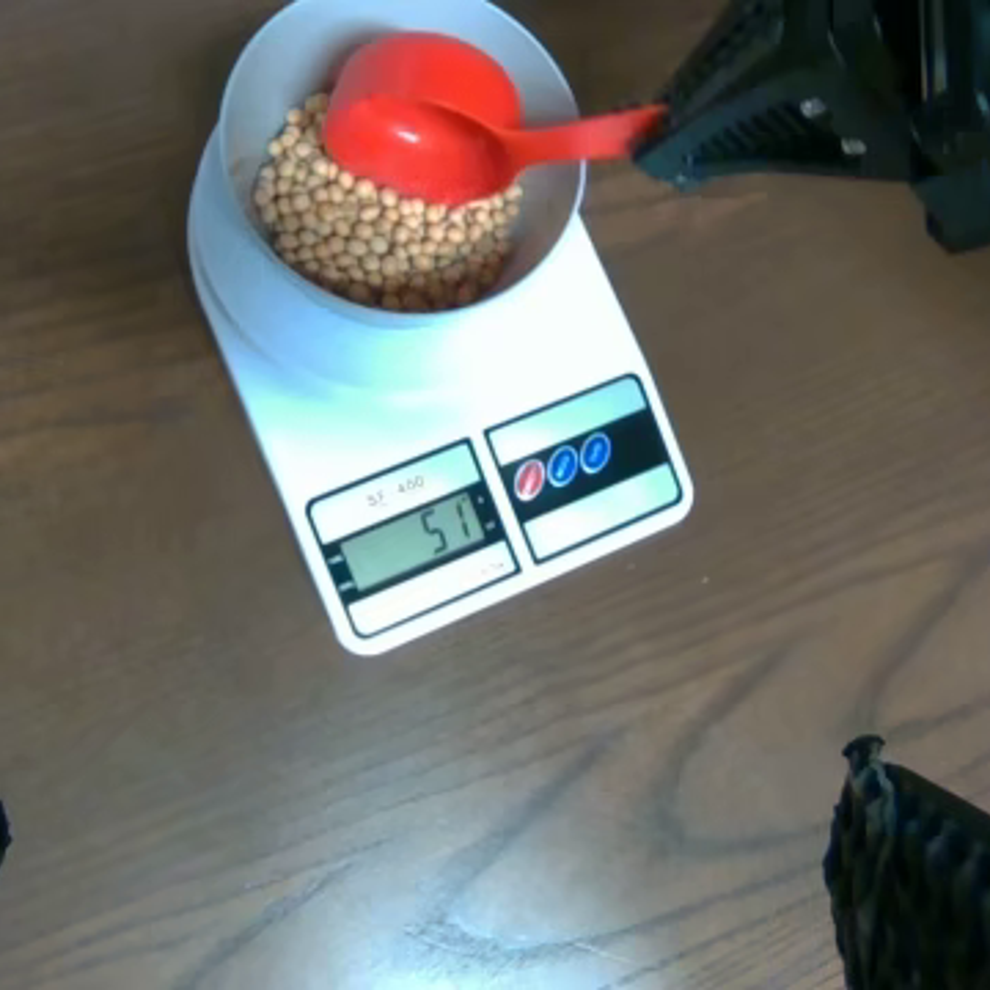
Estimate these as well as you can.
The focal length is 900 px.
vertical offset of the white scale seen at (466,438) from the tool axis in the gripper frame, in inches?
2.3in down
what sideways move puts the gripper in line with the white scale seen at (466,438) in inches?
0.6in to the right
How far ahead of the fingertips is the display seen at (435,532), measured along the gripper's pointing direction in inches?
8.9in
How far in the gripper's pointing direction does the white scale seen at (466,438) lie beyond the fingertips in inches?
9.6in
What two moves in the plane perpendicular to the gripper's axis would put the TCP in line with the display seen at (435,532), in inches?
0.2in to the right, 3.5in down
